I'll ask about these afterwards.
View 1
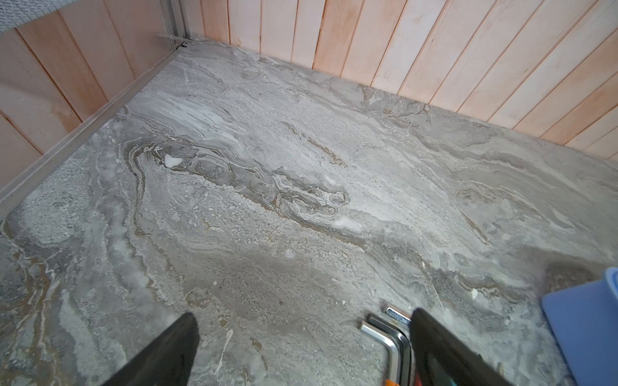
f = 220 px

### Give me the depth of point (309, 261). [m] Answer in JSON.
{"result_m": 0.234}

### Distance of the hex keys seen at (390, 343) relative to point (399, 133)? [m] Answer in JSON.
{"result_m": 0.317}

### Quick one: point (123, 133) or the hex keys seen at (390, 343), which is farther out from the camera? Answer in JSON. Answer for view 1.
{"result": "point (123, 133)"}

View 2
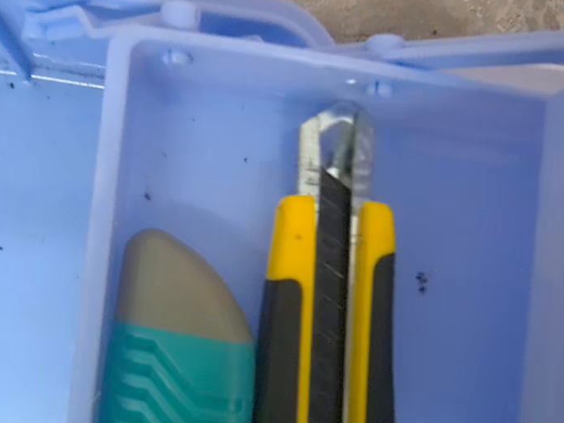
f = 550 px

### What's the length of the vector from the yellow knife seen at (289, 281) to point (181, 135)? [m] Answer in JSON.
{"result_m": 0.043}

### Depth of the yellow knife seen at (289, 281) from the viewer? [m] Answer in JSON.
{"result_m": 0.127}

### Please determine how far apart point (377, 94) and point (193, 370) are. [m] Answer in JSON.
{"result_m": 0.072}

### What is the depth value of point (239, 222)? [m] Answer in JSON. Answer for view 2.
{"result_m": 0.139}

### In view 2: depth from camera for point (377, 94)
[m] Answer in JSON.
{"result_m": 0.131}

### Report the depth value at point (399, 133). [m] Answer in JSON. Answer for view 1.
{"result_m": 0.392}

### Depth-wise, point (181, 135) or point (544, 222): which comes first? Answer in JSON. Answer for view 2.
{"result": "point (544, 222)"}

